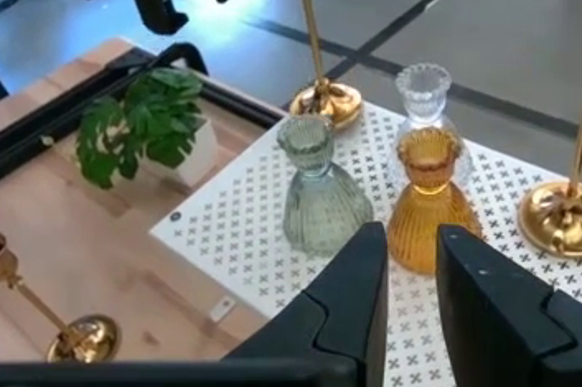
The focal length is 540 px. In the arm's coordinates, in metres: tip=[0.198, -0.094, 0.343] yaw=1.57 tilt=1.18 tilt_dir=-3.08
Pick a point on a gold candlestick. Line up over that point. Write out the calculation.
Gold candlestick: at (332, 99)
Spot straight below the gripper: below the image
Gap right in the image ~ -0.079 m
Gap up in the image ~ 0.326 m
Image right, in the arm's axes = (cos(yaw), sin(yaw)) = (cos(1.57), sin(1.57)) = (0.001, 1.000)
Image up, in the arm's axes = (-sin(yaw), cos(yaw)) = (-1.000, 0.001)
Move = gap right * image right + gap up * image up = -0.079 * (0.001, 1.000) + 0.326 * (-1.000, 0.001) = (-0.326, -0.079) m
Goal = tip + move = (0.198, -0.094) + (-0.326, -0.079) = (-0.128, -0.173) m
Distance to move = sqrt((-0.326)**2 + (-0.079)**2) = 0.335 m
Lined up before the move (within 0.02 m)? 0.335 >= 0.02, so no
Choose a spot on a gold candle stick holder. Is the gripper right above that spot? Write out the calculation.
Gold candle stick holder: at (566, 219)
Spot straight below the gripper: below the image
Gap right in the image ~ 0.091 m
Gap up in the image ~ 0.173 m
Image right, in the arm's axes = (cos(yaw), sin(yaw)) = (cos(1.57), sin(1.57)) = (0.001, 1.000)
Image up, in the arm's axes = (-sin(yaw), cos(yaw)) = (-1.000, 0.001)
Move = gap right * image right + gap up * image up = 0.091 * (0.001, 1.000) + 0.173 * (-1.000, 0.001) = (-0.173, 0.091) m
Goal = tip + move = (0.198, -0.094) + (-0.173, 0.091) = (0.025, -0.003) m
Distance to move = sqrt((-0.173)**2 + 0.091**2) = 0.195 m
Lined up (within 0.02 m)? 0.195 >= 0.02, so no
